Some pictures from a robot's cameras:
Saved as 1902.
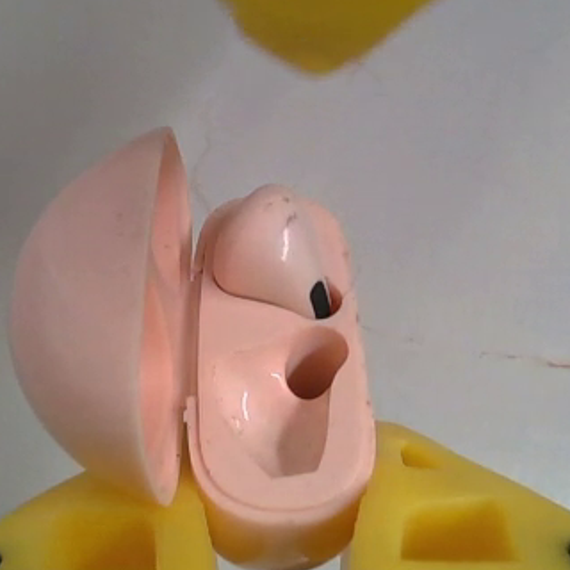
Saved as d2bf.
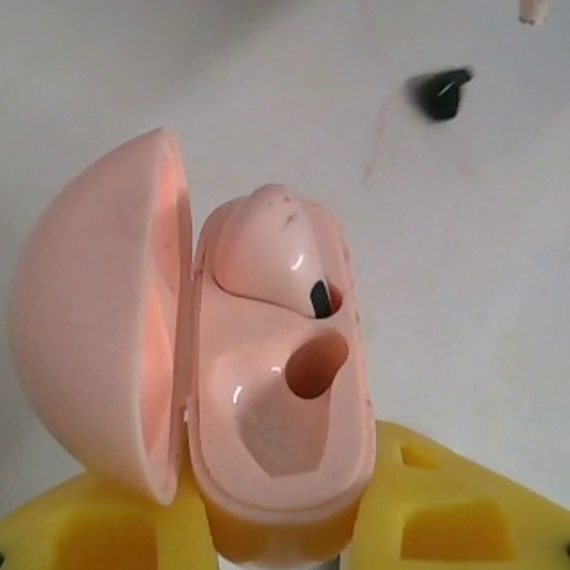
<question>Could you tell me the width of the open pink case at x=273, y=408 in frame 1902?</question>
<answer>4.1 cm.</answer>
